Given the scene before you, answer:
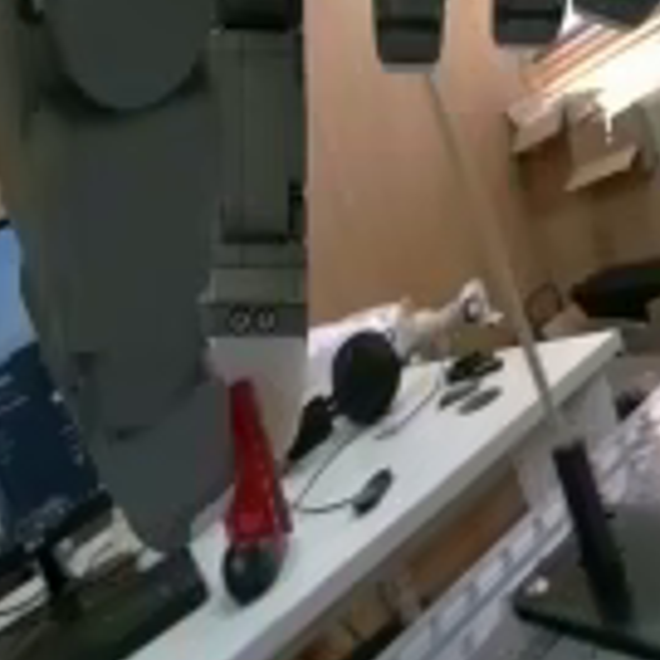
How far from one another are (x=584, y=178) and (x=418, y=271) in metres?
0.88

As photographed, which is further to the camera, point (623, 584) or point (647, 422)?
point (647, 422)

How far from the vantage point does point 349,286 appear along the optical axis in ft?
9.47

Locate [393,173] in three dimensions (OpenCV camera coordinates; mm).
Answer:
(294, -545, 3059)

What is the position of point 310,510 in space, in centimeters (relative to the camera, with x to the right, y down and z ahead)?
(-2.2, 15.9, 80.4)

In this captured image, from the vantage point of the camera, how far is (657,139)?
286.3 cm

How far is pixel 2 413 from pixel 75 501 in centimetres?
12.6

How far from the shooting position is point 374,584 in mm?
659

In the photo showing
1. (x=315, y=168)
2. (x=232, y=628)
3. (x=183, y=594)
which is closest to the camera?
(x=232, y=628)

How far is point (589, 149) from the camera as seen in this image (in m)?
3.22

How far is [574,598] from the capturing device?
274 millimetres

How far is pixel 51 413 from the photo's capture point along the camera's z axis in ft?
2.93

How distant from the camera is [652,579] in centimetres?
25.9

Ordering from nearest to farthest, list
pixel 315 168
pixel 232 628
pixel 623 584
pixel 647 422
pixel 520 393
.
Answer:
pixel 623 584 → pixel 647 422 → pixel 232 628 → pixel 520 393 → pixel 315 168

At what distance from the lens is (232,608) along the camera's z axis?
0.67 meters

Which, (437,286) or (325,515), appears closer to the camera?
(325,515)

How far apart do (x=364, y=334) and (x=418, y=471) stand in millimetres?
332

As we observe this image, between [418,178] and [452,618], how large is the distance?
2.89m

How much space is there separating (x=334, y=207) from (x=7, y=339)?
2.08m

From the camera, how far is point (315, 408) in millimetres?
1055

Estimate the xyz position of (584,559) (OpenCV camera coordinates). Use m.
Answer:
(0.110, 0.074, 0.289)

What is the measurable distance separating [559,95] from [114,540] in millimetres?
3073

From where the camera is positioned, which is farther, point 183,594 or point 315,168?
point 315,168
